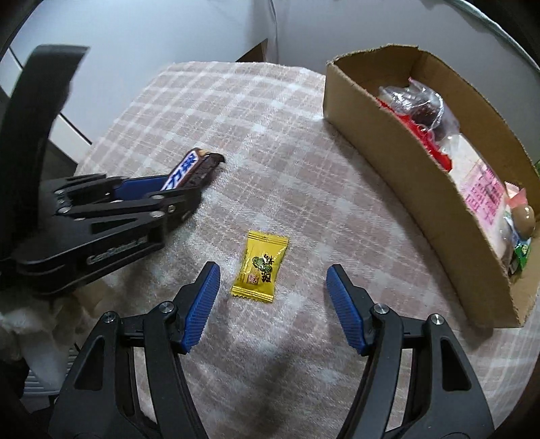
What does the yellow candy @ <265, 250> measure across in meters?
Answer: 0.024 meters
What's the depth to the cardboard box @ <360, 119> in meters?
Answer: 0.130 meters
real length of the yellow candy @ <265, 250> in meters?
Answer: 0.046 meters
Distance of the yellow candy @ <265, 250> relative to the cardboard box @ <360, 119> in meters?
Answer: 0.117 meters
